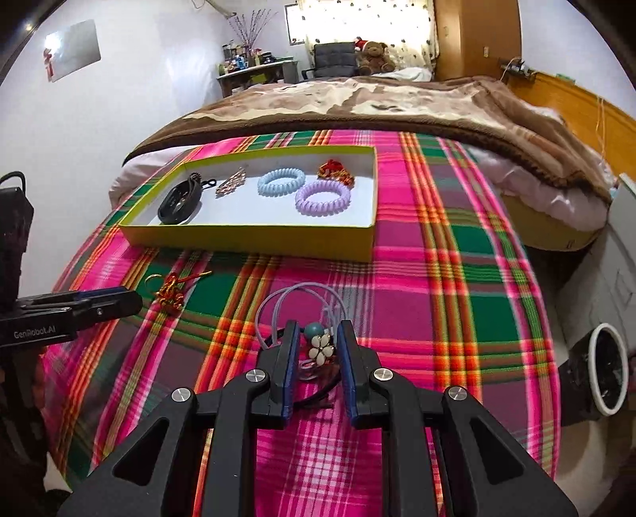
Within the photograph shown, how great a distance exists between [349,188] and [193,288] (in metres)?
0.179

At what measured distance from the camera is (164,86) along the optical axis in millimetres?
1212

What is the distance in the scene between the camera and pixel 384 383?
70mm

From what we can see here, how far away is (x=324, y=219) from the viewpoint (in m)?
0.214

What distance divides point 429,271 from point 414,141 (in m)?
0.262

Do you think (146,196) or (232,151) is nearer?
(146,196)

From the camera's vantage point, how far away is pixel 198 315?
163mm

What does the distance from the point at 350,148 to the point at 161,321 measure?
255 mm

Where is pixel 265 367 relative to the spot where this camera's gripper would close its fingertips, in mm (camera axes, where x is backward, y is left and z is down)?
(46, 20, 0)

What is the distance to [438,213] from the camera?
0.205m

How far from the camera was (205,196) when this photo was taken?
0.274 metres

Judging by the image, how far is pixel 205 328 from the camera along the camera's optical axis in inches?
6.09

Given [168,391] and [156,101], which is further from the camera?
[156,101]

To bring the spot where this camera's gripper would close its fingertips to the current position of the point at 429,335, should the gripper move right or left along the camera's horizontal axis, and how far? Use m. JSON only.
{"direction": "right", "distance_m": 0.068}

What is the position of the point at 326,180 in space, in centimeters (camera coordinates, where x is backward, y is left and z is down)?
(-25.9, -1.2, -9.6)

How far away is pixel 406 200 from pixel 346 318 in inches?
5.51

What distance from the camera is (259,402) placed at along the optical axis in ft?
0.218

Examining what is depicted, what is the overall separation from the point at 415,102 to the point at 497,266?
1034 millimetres

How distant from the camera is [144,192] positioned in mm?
335

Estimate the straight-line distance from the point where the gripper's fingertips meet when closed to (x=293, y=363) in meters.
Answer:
0.044

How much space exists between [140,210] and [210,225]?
0.159m

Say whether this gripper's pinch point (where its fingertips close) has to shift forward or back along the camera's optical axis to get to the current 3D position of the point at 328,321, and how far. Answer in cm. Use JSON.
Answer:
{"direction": "forward", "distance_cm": 2.1}

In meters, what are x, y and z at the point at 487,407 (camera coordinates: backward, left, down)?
(-0.096, -0.097, 0.080)

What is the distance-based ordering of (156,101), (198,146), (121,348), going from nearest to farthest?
(121,348) < (198,146) < (156,101)

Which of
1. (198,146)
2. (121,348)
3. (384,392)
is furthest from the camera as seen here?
(198,146)

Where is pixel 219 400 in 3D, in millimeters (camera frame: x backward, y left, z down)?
(-63, 30, 41)
